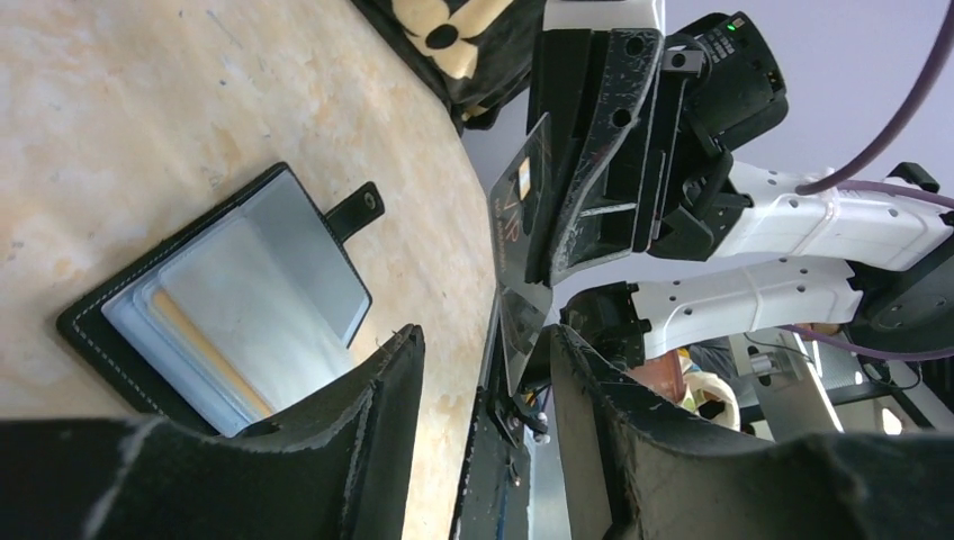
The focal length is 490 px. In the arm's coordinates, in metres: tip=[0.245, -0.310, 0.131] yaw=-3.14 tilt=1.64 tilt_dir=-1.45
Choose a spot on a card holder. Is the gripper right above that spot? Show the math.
Card holder: pixel (90, 334)
Going straight down, the gripper lands at: (211, 429)
Error right in the image: about -0.057 m
Error up in the image: about 0.001 m
Image right, in the arm's axes = (cos(yaw), sin(yaw)) = (cos(-3.14), sin(-3.14)) = (-1.000, -0.002)
Image up, in the arm's axes = (-sin(yaw), cos(yaw)) = (0.002, -1.000)
Move = error right * image right + error up * image up = -0.057 * (-1.000, -0.002) + 0.001 * (0.002, -1.000) = (0.057, -0.001) m
New position = tip + move = (0.245, -0.310) + (0.057, -0.001) = (0.302, -0.311) m
Distance to move = sqrt(0.057^2 + (-0.001)^2) = 0.057 m
Lined up (within 0.02 m)? 0.057 >= 0.02, so no
